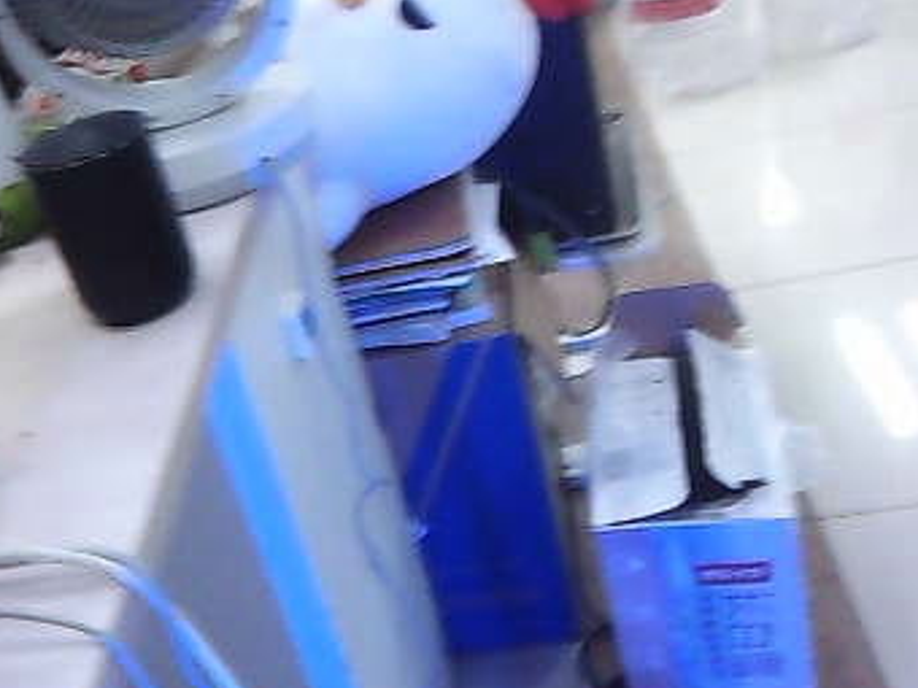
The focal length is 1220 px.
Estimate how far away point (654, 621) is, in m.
1.124
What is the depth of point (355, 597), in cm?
108.4
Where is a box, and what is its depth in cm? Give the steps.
Location: (700, 576)
Opposite edges: (603, 573), (799, 548)
Size in the image = √((799 − 603)² + (573 − 548)²) = 198 px
Physical size ≈ 16.5 cm
Distance = focal length × physical size / size in the image = 1220 × 16.5 / 198 = 101.7 cm
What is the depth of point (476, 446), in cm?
140.0
